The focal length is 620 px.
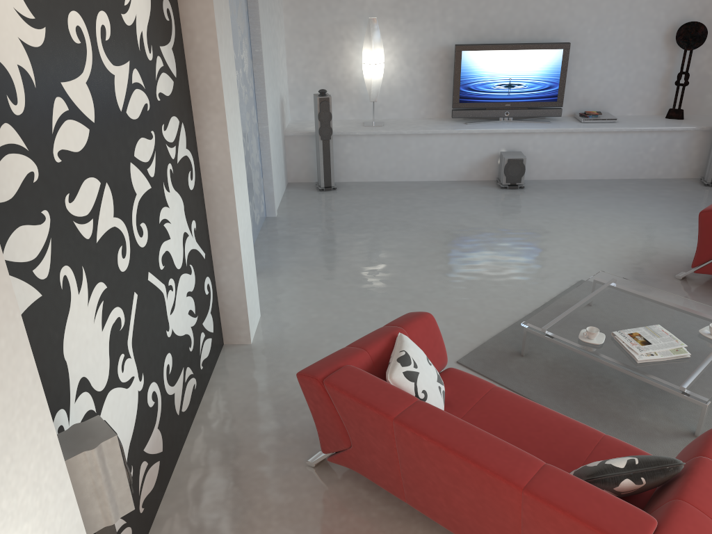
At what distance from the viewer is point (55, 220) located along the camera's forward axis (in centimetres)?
213

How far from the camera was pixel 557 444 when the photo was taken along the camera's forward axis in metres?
2.90

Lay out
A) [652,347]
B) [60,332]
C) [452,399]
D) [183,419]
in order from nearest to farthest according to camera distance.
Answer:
[60,332] < [452,399] < [183,419] < [652,347]

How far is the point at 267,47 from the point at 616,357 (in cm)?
457

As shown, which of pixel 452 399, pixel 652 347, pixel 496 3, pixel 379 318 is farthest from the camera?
pixel 496 3

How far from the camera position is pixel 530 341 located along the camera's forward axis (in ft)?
14.4

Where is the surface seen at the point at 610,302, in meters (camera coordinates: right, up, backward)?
(1.77, -0.25, -4.29)

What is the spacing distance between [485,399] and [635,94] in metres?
6.10

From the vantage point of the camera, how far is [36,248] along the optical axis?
6.57 feet

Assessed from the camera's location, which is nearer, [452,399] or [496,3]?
[452,399]

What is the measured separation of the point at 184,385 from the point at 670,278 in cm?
407

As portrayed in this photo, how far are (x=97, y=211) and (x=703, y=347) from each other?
3.50 meters

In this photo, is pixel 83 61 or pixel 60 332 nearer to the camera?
pixel 60 332

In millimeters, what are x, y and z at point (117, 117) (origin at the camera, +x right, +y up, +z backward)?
(-1020, 642, -2642)

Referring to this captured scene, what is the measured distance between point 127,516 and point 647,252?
491 cm

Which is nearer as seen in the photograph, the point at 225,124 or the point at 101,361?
the point at 101,361

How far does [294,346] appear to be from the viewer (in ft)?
14.5

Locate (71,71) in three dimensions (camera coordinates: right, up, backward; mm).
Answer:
(-1033, 708, -2237)

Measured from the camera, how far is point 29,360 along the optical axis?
63.1 inches

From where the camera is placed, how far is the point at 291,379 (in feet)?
13.3

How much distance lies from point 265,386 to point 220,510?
1015 millimetres

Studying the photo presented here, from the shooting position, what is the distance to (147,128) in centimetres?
298

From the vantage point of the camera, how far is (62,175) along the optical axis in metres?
2.17
